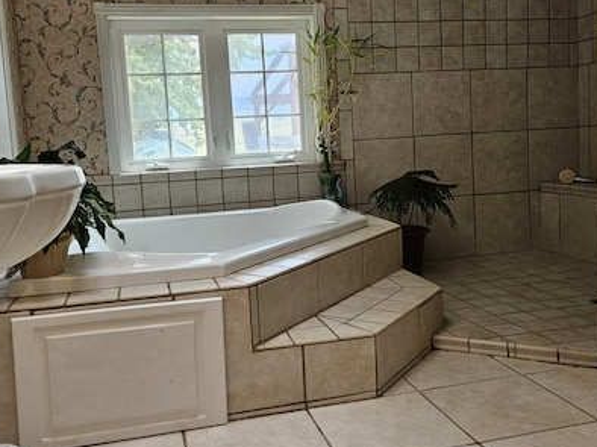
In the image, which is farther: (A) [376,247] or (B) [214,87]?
(B) [214,87]

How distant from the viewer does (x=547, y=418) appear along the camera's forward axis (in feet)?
6.10

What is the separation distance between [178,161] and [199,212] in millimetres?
352

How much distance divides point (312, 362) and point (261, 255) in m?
0.44

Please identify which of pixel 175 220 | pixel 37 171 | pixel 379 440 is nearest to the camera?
pixel 37 171

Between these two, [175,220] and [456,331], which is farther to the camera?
[175,220]

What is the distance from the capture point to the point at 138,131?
3.48m

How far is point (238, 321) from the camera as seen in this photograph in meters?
1.93

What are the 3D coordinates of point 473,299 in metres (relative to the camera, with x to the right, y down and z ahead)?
(0.90, 0.38, 3.01)

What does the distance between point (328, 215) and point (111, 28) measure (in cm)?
165

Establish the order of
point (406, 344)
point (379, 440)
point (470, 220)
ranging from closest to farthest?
point (379, 440), point (406, 344), point (470, 220)

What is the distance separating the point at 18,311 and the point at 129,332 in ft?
1.09

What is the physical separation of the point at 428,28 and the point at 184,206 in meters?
1.91

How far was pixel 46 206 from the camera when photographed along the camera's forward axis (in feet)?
3.18

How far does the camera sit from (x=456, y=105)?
3776 millimetres

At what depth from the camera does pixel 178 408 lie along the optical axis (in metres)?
1.92

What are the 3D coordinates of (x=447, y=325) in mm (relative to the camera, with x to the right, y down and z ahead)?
(663, 446, 2618)

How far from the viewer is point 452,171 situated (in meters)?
3.83

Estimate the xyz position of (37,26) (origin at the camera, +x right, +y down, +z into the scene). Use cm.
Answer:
(-144, -109, 320)

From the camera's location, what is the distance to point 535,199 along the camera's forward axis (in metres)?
3.97

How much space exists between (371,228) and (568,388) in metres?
1.17

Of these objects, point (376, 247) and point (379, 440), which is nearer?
point (379, 440)

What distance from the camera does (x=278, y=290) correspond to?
2054mm
